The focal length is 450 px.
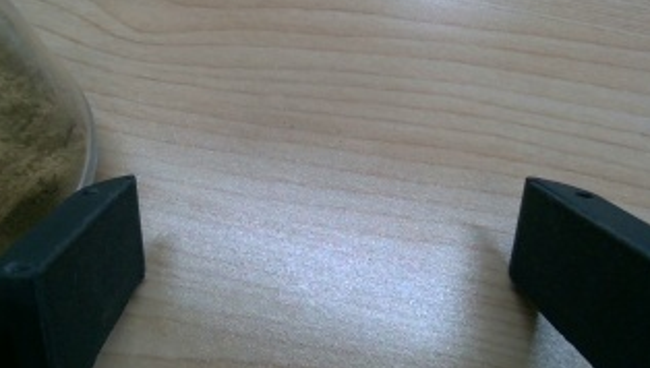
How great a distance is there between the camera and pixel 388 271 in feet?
0.430

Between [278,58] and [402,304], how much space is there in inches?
3.83

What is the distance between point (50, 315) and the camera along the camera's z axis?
0.203ft

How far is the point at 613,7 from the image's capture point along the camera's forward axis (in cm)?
18.8

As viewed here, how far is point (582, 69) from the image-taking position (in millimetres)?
171

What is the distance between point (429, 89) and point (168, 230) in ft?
0.332

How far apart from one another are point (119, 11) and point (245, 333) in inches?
5.46

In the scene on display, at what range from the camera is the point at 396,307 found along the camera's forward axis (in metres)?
0.126

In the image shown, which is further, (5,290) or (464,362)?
(464,362)

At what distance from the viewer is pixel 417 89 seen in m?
0.163

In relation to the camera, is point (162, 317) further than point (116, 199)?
Yes

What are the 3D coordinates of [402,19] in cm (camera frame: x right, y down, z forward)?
(3.0, -6.5, 17.9)

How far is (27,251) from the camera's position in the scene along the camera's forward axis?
0.064 m

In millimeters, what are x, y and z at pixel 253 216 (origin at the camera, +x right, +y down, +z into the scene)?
(-22, 10, 137)

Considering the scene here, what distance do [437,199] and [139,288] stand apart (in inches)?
3.64

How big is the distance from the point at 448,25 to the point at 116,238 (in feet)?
0.486

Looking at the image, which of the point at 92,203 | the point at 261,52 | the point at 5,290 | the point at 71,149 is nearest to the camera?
the point at 5,290

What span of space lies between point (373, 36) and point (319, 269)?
0.095 metres

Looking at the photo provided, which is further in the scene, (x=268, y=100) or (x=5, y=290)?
(x=268, y=100)

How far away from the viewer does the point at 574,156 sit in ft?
0.501

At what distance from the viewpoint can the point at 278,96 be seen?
158mm

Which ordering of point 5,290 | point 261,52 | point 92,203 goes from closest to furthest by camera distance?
point 5,290 → point 92,203 → point 261,52

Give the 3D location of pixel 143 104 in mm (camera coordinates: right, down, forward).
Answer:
(-64, -28, 154)
